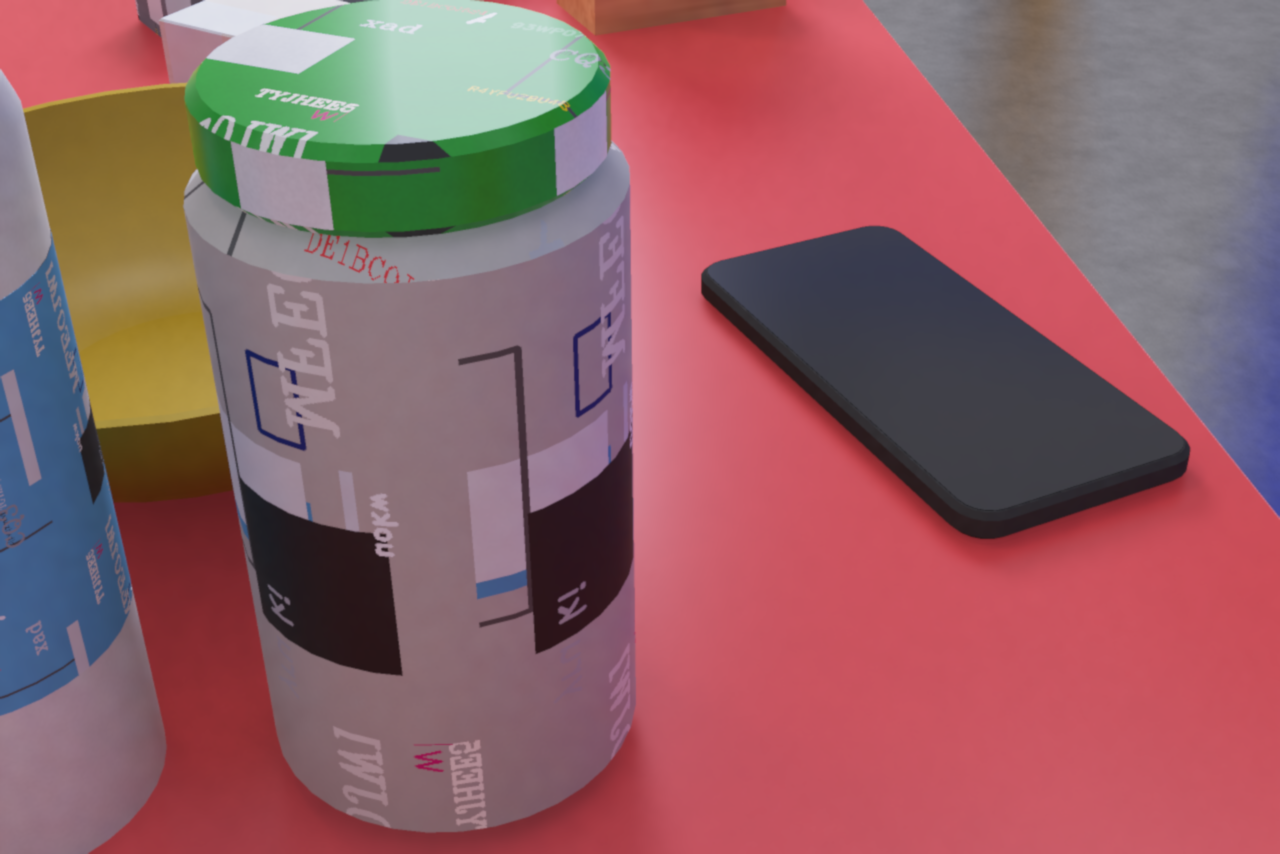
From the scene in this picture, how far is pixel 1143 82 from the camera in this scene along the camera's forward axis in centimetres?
282.6

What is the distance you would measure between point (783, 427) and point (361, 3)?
0.607 feet

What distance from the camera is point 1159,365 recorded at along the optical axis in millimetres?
2037

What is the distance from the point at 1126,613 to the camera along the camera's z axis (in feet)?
1.203

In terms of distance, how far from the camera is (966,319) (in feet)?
1.516

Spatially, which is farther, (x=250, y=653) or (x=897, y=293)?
(x=897, y=293)

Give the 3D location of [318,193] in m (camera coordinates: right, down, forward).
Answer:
(-0.047, -0.034, 0.238)

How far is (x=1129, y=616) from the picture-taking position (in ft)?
1.200

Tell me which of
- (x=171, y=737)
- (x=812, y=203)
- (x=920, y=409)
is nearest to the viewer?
(x=171, y=737)

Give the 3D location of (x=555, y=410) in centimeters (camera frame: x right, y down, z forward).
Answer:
(-1.4, -0.3, 26.5)

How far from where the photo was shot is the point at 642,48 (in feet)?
2.191

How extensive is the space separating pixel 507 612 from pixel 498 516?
0.021m

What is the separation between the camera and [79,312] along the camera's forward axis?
47.3cm

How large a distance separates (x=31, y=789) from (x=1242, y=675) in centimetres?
24.6

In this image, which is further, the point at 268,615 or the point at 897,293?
the point at 897,293

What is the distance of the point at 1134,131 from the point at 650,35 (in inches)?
84.56

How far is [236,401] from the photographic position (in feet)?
0.882

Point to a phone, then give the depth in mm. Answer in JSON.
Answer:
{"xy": [944, 381], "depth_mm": 434}
